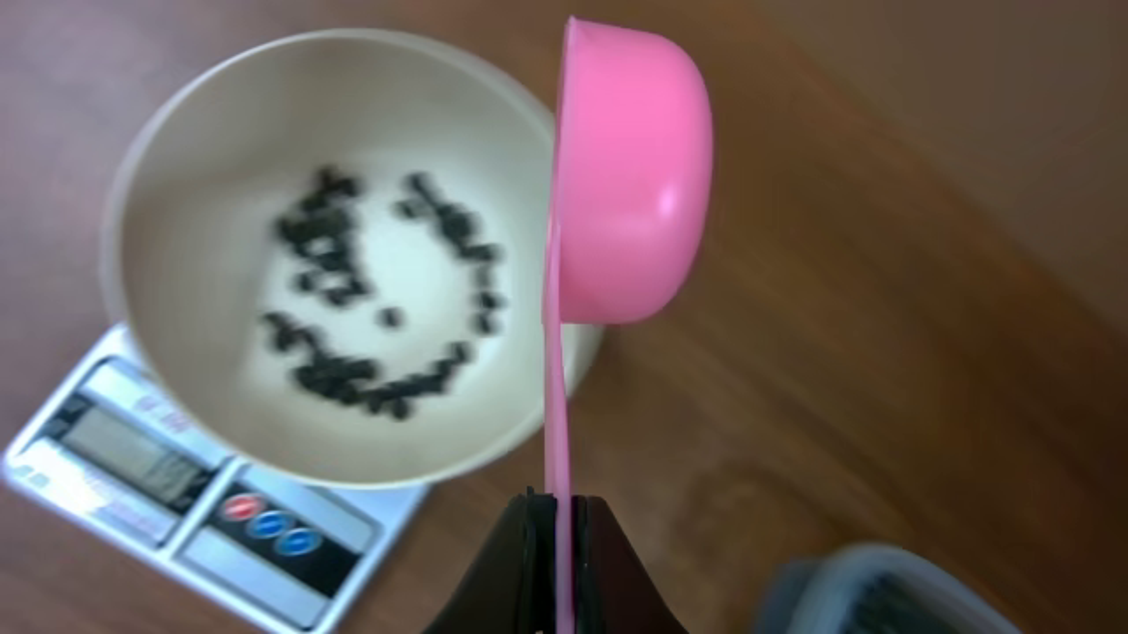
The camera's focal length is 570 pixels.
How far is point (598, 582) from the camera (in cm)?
6.5
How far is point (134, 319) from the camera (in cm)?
18.0
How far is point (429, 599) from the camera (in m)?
0.282
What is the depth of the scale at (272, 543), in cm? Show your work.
Physical size ≈ 15.4 cm
Edge pixels: (47, 401), (373, 572)
Apparent size = √((373 − 47)² + (572 − 401)²) = 368 px
Depth = focal length × physical size / apparent size = 570 × 15.4 / 368 = 23.9 cm
